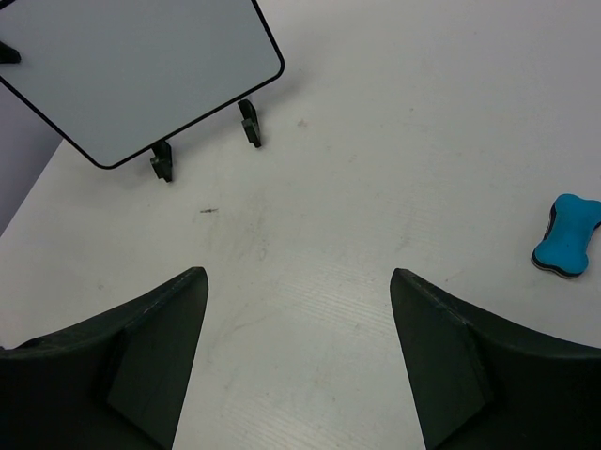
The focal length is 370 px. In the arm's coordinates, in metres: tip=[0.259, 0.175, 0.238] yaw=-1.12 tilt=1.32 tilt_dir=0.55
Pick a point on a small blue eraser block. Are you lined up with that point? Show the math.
Small blue eraser block: pixel (575, 217)
Going straight down, the gripper lands at: (388, 340)
Gap right in the image ≈ 0.171 m
Gap up in the image ≈ 0.090 m
Image right, in the arm's axes = (cos(yaw), sin(yaw)) = (cos(-1.12), sin(-1.12)) = (0.436, -0.900)
Image up, in the arm's axes = (-sin(yaw), cos(yaw)) = (0.900, 0.436)
Move = gap right * image right + gap up * image up = 0.171 * (0.436, -0.900) + 0.090 * (0.900, 0.436) = (0.156, -0.115) m
Goal = tip + move = (0.259, 0.175) + (0.156, -0.115) = (0.415, 0.060) m
Length of the move = sqrt(0.156^2 + (-0.115)^2) = 0.194 m
Lined up (within 0.02 m)? 0.194 >= 0.02, so no
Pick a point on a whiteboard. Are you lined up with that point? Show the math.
Whiteboard: pixel (119, 74)
Going straight down, the gripper lands at: (388, 340)
Gap right in the image ≈ -0.267 m
Gap up in the image ≈ 0.306 m
Image right, in the arm's axes = (cos(yaw), sin(yaw)) = (cos(-1.12), sin(-1.12)) = (0.436, -0.900)
Image up, in the arm's axes = (-sin(yaw), cos(yaw)) = (0.900, 0.436)
Move = gap right * image right + gap up * image up = -0.267 * (0.436, -0.900) + 0.306 * (0.900, 0.436) = (0.159, 0.374) m
Goal = tip + move = (0.259, 0.175) + (0.159, 0.374) = (0.418, 0.549) m
Length of the move = sqrt(0.159^2 + 0.374^2) = 0.406 m
Lined up (within 0.02 m)? 0.406 >= 0.02, so no
